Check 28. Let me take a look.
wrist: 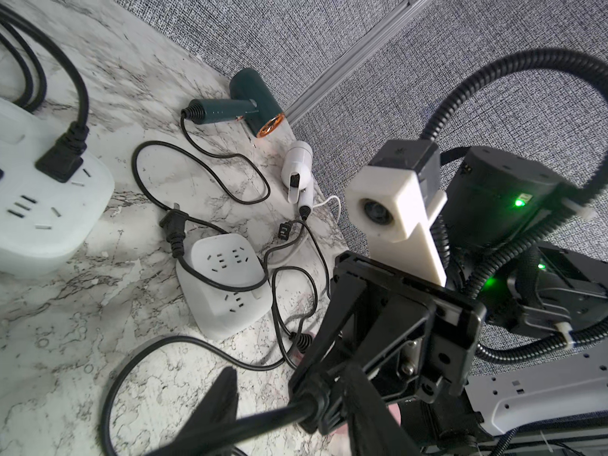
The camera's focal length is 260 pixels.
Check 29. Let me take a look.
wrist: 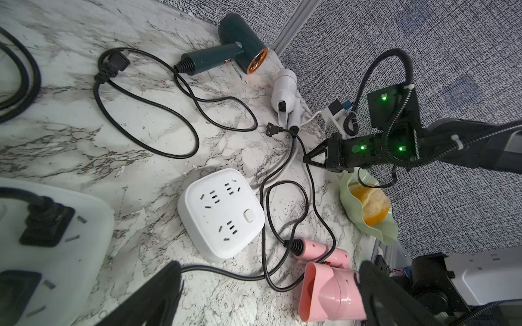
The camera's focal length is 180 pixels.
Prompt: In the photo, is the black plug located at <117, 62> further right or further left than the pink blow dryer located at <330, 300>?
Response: left

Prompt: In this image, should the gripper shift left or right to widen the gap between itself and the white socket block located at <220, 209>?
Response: right

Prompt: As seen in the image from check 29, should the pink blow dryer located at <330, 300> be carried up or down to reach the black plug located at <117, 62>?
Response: up

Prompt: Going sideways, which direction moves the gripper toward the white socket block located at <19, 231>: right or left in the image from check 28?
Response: left

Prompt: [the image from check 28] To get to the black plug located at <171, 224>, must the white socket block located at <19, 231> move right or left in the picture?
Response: right

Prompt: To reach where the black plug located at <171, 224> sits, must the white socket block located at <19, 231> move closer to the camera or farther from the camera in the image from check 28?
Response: farther

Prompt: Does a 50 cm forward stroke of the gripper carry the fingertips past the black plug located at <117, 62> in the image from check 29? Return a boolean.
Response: True

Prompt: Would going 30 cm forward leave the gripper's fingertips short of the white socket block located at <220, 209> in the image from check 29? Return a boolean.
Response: False

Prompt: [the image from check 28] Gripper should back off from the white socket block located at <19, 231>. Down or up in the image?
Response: down

